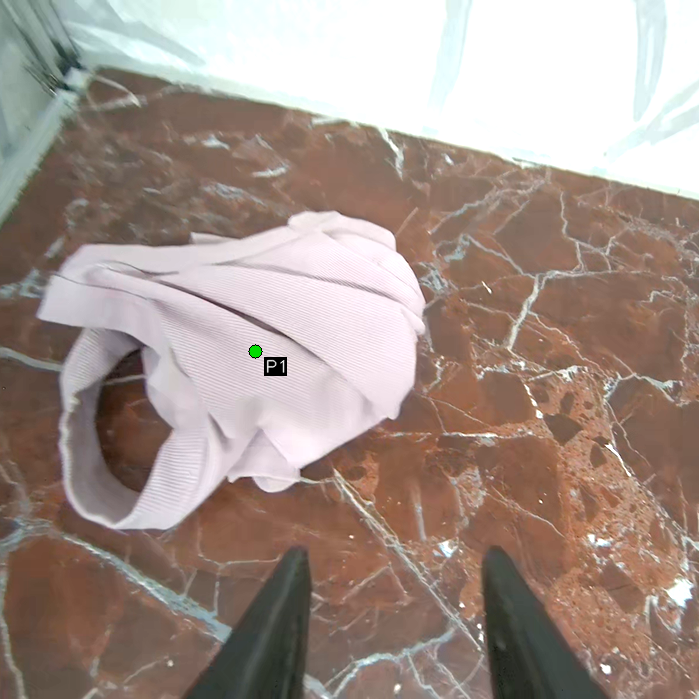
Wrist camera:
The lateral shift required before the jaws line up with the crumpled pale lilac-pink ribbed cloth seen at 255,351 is 81 mm to the left.
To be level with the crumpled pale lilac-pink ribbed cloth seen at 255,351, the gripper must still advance 140 mm.
